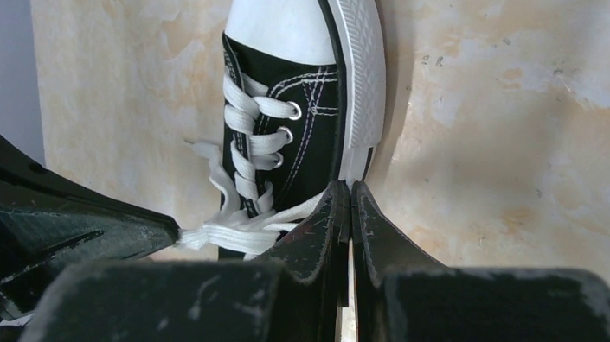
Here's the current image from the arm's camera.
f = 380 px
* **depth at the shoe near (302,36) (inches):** 6
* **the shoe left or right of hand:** left
